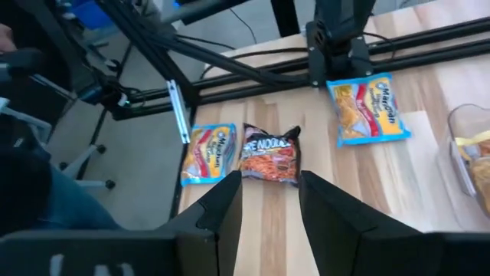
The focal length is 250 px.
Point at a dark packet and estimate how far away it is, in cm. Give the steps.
Pixel: (269, 156)
Edge pixels: (240, 153), (300, 156)
Apparent size = √((300 - 240)² + (156 - 153)²) = 60 px
Actual size ≈ 11.5 cm
Depth = focal length × actual size / apparent size = 250 × 11.5 / 60 = 47.9 cm
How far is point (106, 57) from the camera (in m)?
2.552
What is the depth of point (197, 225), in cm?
6.1
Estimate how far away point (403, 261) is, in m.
0.044
